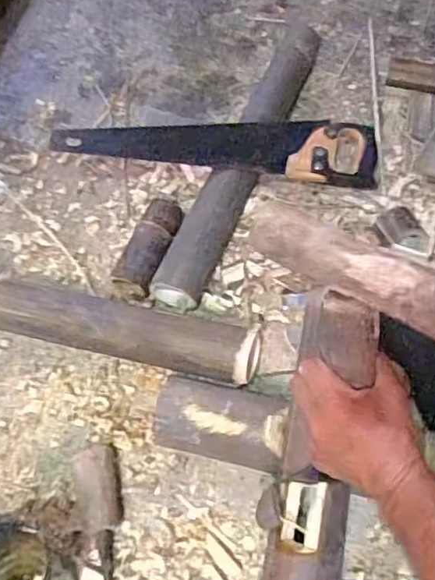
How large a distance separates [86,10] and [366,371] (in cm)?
93.0

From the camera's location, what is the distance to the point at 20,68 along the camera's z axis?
1039 mm

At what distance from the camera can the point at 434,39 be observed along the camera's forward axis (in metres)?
0.976

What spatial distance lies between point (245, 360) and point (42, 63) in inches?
27.17

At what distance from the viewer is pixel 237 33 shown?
1.026 metres

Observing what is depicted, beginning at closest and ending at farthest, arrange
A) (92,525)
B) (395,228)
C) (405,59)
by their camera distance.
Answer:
1. (92,525)
2. (395,228)
3. (405,59)

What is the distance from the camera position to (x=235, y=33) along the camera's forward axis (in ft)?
3.368

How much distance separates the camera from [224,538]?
0.646 meters

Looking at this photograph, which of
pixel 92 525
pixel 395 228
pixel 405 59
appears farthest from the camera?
pixel 405 59

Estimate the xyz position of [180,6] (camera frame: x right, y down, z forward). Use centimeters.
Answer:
(-6.7, -54.6, 108.2)

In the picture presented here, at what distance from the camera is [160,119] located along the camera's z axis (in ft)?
3.149

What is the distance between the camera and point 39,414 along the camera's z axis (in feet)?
2.397

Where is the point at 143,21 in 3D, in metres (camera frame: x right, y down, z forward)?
(-0.134, -0.508, 1.073)

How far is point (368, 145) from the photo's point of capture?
0.872 m

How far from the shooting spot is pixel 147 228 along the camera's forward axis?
31.10 inches

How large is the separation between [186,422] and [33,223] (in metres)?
0.392

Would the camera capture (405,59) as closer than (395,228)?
No

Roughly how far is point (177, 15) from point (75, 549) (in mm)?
893

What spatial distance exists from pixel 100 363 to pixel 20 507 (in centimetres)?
17.1

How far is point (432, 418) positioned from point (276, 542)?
0.237 metres

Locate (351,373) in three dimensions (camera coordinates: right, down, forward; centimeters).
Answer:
(11.5, 6.7, 49.0)
